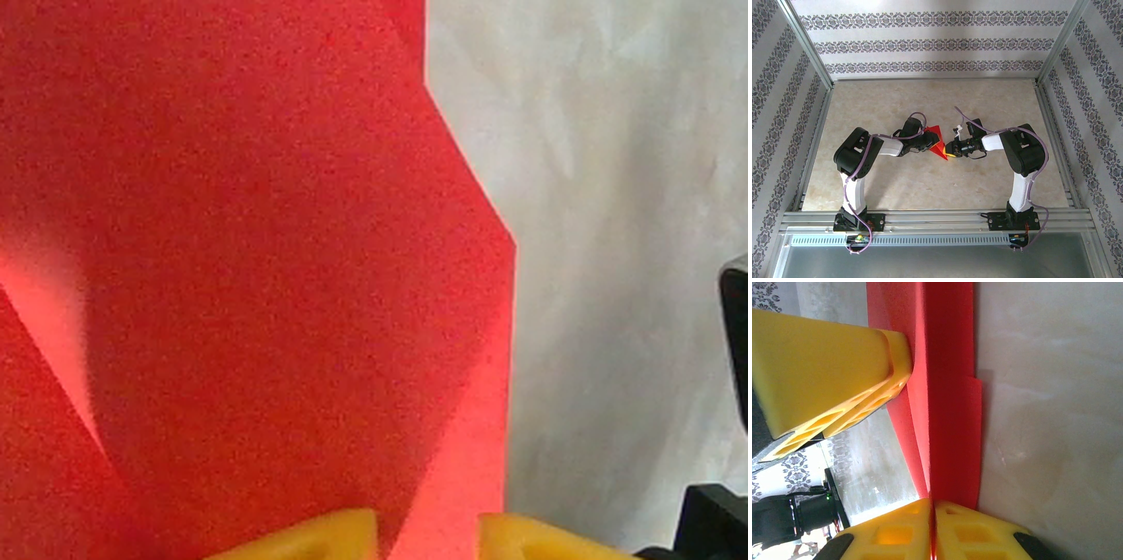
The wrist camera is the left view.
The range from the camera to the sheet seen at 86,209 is 0.067 m.
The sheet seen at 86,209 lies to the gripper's left.
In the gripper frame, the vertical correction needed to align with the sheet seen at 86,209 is 0.046 m up.
